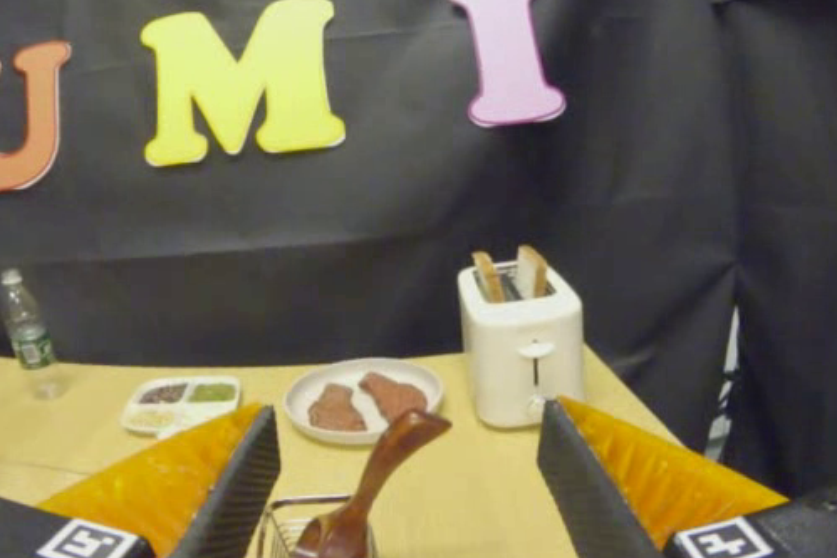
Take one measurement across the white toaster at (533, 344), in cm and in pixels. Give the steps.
Real size ≈ 12.9 cm
Opposite edges: (464, 348), (582, 342)
Apparent size = √((582 - 464)² + (348 - 342)²) = 118 px
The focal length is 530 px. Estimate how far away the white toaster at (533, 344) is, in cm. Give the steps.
Distance = focal length × real size / apparent size = 530 × 12.9 / 118 = 57.9 cm
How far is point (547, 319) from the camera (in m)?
0.527
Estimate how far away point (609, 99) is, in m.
0.905
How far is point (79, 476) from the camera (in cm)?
46.3
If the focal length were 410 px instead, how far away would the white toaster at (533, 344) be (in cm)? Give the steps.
Distance = focal length × real size / apparent size = 410 × 12.9 / 118 = 44.8 cm
